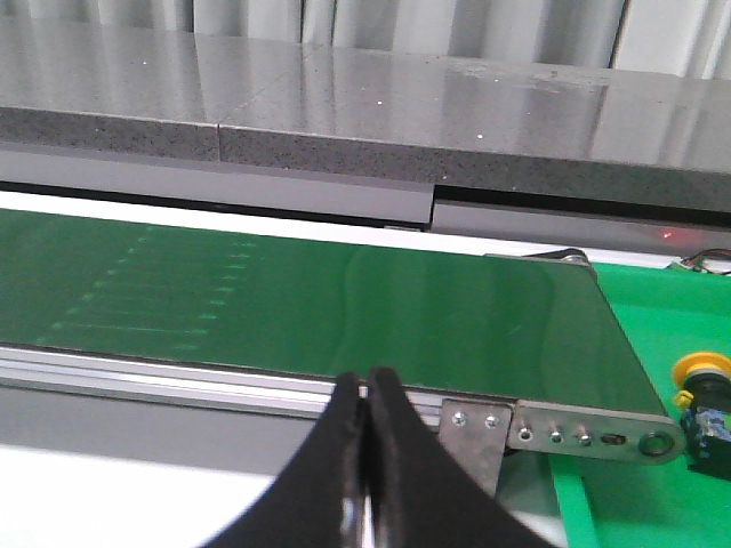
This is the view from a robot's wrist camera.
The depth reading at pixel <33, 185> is 62 cm.
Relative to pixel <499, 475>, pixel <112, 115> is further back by 25 cm.
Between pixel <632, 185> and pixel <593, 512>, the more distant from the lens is pixel <632, 185>.
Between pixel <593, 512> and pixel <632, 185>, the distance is 35 cm.
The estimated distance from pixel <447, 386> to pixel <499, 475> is 8 cm.
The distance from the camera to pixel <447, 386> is 28 cm.
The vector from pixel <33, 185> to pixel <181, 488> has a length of 46 cm.
